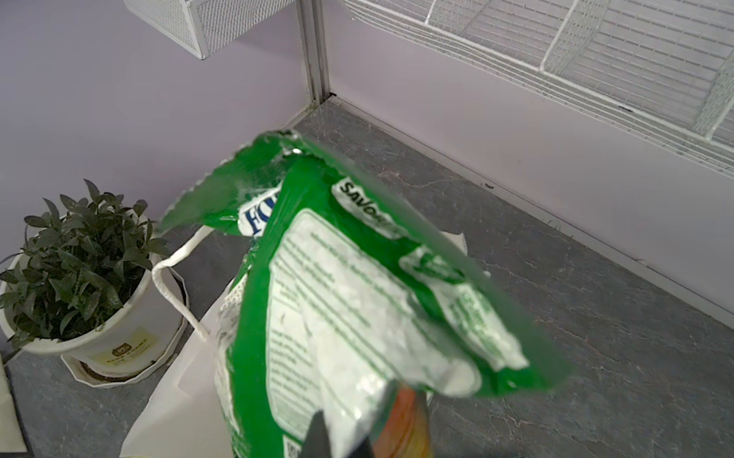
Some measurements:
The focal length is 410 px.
In this picture, how far from the camera is the spot at (715, 443)? Tell me briefly.
47.6 centimetres or so.
The spot at (203, 444) and the spot at (487, 449): distance? Tell me briefly.
About 33.8 centimetres, straight-line.
Is the spot at (212, 20) nearer to the point the photo was taken from than the spot at (400, 123)?
yep
Can you see whether the spot at (426, 148) or the spot at (487, 449) is farther from the camera? Answer in a sentence.
The spot at (426, 148) lies farther out.
What is the distance between the camera and the spot at (648, 413)? Answer in a sentence.
It's roughly 49.1 centimetres from the lens.
